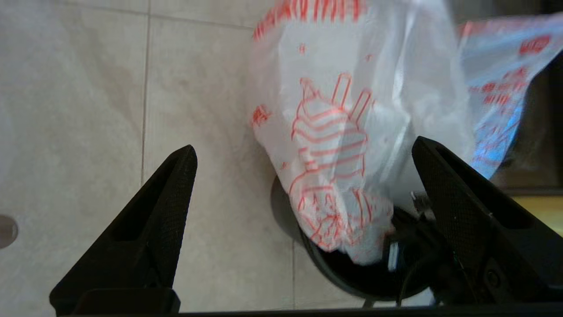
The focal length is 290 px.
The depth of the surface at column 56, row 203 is 20 inches.
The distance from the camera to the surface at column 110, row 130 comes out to 22 inches.
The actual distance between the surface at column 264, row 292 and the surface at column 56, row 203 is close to 17 inches.
